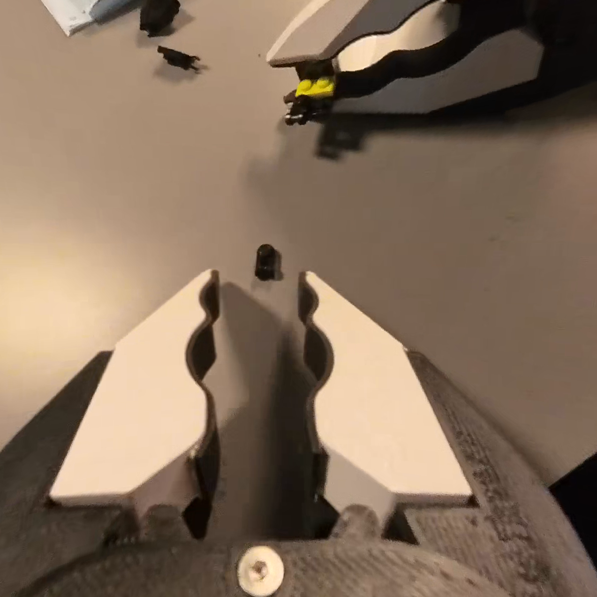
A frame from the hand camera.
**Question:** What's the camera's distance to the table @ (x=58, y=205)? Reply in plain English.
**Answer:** In camera coordinates, the table @ (x=58, y=205) has a depth of 167 mm.

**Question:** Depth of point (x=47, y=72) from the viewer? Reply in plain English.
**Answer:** The z-distance from the camera to point (x=47, y=72) is 195 mm.

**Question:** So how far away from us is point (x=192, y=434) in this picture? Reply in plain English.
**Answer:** Along the camera's viewing axis, point (x=192, y=434) is 70 mm out.

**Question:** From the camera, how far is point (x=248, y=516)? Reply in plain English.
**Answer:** Point (x=248, y=516) lies at roughly 127 mm from the camera.

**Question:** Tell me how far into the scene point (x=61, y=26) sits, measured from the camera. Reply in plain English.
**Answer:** The scene depth at point (x=61, y=26) is 205 mm.

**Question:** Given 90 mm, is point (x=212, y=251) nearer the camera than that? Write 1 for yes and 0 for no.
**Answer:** 0

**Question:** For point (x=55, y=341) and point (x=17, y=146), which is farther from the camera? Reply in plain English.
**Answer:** From the camera's viewpoint, the farther of point (x=55, y=341) and point (x=17, y=146) is point (x=17, y=146).

